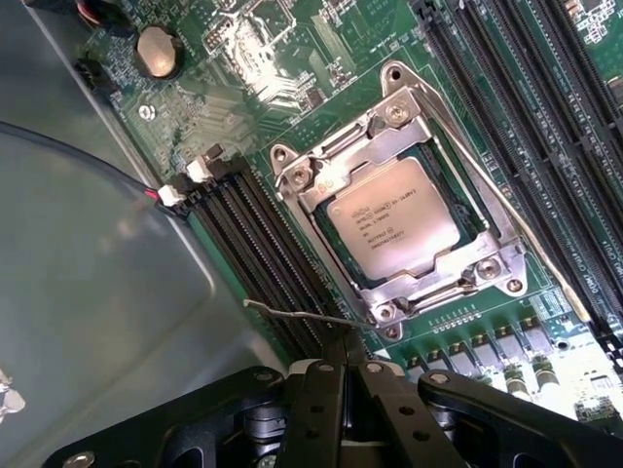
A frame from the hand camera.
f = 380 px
From the viewpoint of this photo, the spot at <21, 64> is 16 cm away.
The range from the camera to the spot at <79, 253> is 14 cm.
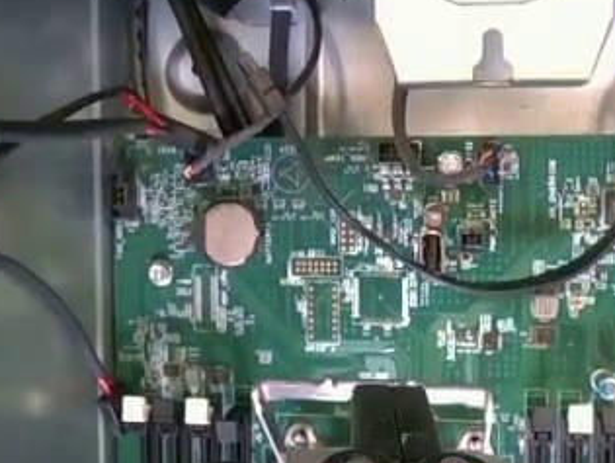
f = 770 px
From the viewpoint of this photo, the spot at <268, 368> is 26 cm away.
The range from the camera to the spot at <375, 219> is 25 cm.
